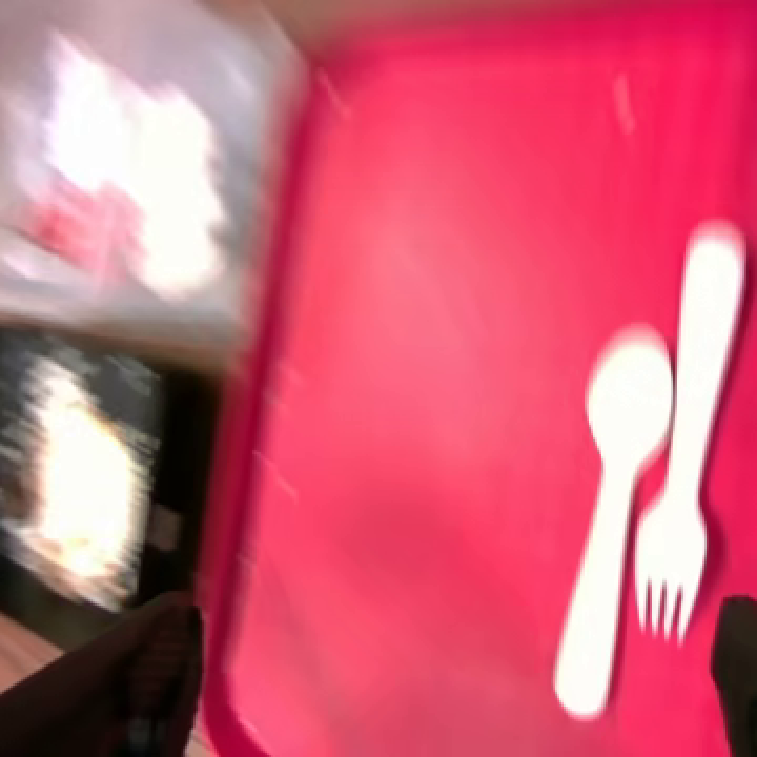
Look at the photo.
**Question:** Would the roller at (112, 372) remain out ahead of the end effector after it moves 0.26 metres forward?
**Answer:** No roller in view, so I can't say.

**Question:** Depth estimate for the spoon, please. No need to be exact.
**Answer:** 0.28 metres

